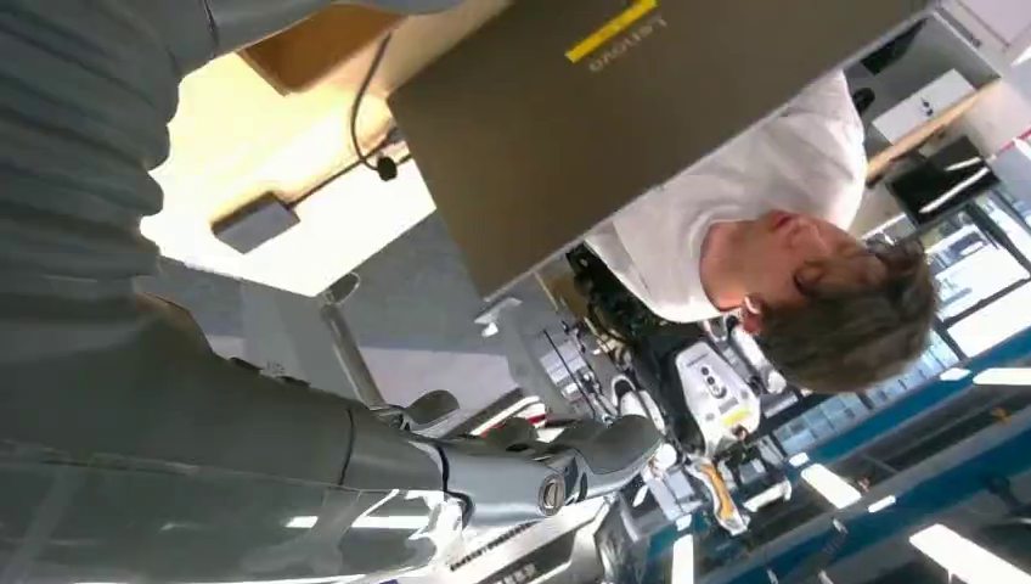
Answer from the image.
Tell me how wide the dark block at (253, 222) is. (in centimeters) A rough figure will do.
4 centimeters
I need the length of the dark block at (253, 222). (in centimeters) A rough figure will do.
7 centimeters
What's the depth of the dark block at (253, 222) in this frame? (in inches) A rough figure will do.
20 inches
